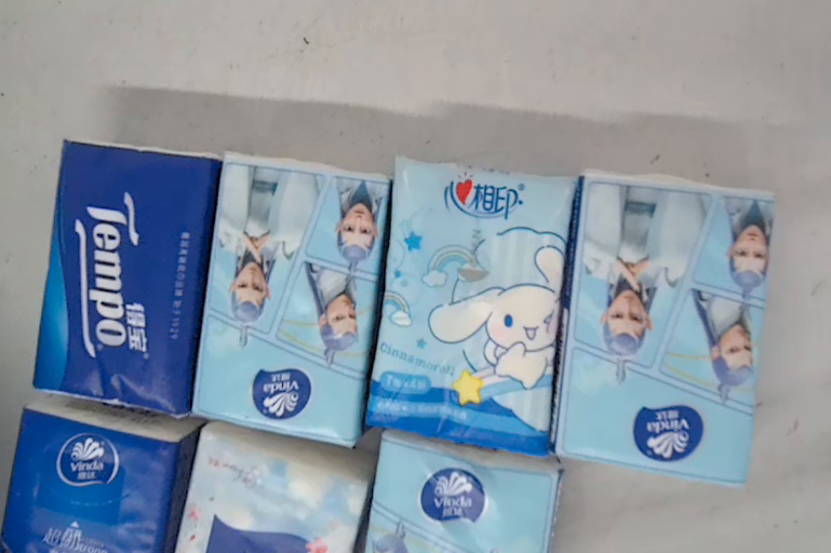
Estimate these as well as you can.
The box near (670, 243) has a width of 5.0 centimetres.
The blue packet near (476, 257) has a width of 4.9 centimetres.
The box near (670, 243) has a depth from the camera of 19.4 centimetres.
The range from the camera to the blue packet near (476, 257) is 20.0 centimetres.
